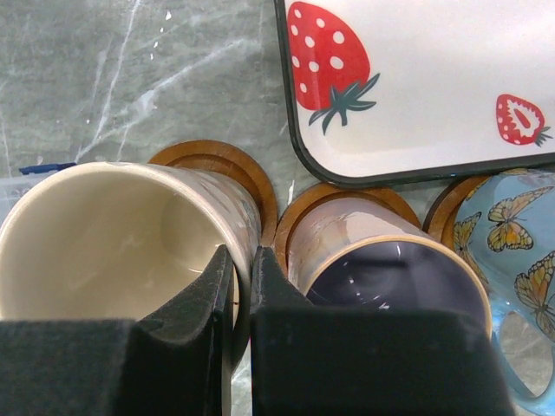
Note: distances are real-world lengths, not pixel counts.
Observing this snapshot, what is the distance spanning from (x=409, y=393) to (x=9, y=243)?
140 millimetres

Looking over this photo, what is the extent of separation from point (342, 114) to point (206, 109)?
0.316 ft

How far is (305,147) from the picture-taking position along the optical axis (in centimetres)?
25.8

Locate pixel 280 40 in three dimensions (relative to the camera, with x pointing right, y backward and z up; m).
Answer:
(0.002, -0.247, 0.111)

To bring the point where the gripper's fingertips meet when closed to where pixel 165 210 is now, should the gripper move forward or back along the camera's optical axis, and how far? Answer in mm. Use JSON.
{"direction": "forward", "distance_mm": 68}

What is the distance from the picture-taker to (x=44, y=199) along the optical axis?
127 millimetres

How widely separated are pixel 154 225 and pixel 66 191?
8.4 centimetres

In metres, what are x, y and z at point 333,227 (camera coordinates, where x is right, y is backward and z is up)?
(0.030, -0.203, -0.010)

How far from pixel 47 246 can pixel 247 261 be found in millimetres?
82

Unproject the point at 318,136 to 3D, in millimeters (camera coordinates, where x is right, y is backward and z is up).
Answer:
(29, -266, 50)

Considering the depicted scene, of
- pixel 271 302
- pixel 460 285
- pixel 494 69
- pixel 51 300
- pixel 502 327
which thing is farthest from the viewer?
pixel 502 327

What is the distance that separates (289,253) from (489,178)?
14.4cm

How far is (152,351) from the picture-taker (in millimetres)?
35

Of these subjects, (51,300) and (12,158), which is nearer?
(51,300)

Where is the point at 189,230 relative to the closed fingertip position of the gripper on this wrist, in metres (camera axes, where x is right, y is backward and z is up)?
(-0.042, -0.076, 0.004)

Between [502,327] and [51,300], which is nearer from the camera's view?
[51,300]

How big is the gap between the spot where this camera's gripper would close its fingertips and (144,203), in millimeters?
77

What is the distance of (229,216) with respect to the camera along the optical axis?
0.435 feet

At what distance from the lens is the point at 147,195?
194 millimetres

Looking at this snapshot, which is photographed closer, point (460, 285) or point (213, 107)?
point (460, 285)

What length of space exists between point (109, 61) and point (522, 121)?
0.294m

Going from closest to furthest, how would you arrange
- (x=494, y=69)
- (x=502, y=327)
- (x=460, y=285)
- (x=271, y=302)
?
1. (x=271, y=302)
2. (x=460, y=285)
3. (x=494, y=69)
4. (x=502, y=327)

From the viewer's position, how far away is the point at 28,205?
0.124 metres

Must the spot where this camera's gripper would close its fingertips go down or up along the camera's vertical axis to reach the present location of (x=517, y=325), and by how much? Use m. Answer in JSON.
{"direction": "down", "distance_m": 0.073}

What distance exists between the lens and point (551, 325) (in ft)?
0.564

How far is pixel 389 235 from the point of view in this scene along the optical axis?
6.20 inches

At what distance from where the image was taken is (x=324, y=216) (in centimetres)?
23.5
